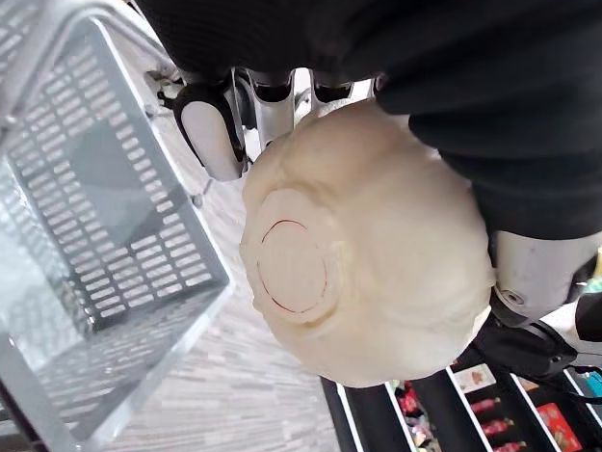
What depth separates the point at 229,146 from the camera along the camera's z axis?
0.408 feet

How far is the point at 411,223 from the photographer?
7.8cm

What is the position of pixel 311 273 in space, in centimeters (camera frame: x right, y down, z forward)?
(0.3, 1.5, 9.2)

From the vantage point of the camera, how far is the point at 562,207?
6.0 cm

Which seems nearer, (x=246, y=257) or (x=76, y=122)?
(x=246, y=257)

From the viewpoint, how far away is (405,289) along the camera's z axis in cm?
8.2

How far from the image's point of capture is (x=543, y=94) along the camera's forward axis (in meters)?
0.045

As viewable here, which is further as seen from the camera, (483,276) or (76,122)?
(76,122)

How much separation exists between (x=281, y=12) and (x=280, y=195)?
4.7 centimetres

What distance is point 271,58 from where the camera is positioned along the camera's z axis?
0.079 metres

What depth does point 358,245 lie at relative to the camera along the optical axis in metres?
0.085

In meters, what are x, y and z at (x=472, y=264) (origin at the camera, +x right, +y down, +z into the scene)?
(0.047, 0.011, 0.078)

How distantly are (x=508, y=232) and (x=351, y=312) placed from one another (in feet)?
0.159

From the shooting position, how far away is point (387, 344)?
8.9 centimetres

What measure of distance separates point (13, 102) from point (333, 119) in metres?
0.181

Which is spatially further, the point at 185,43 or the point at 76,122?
the point at 76,122

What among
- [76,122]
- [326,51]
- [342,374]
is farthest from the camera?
[76,122]

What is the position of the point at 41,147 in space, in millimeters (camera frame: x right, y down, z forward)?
(-285, -86, 329)

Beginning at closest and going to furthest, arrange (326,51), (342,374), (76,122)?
1. (326,51)
2. (342,374)
3. (76,122)

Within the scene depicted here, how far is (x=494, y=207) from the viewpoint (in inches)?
2.72

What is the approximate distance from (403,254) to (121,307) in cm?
39.0

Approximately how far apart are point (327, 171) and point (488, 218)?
0.149ft

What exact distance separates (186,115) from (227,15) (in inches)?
1.86
